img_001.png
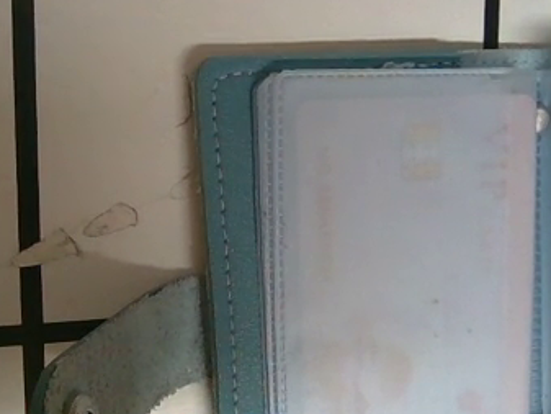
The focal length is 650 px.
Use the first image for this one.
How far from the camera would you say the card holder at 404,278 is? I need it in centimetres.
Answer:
It's roughly 13.8 centimetres from the lens.
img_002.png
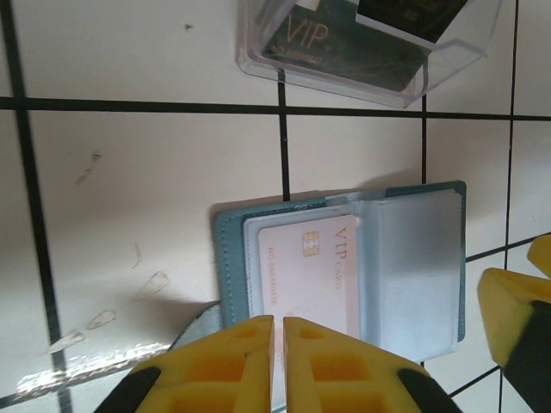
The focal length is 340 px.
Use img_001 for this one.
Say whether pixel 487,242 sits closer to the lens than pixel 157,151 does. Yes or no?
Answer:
no
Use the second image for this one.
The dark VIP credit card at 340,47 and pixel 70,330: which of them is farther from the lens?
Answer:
Probably the dark VIP credit card at 340,47.
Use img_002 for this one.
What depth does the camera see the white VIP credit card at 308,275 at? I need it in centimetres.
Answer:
Around 16.4 centimetres.
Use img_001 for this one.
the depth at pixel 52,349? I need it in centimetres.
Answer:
I'd say 11.9 centimetres.
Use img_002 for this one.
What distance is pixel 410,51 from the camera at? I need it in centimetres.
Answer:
Depth: 16.0 centimetres.
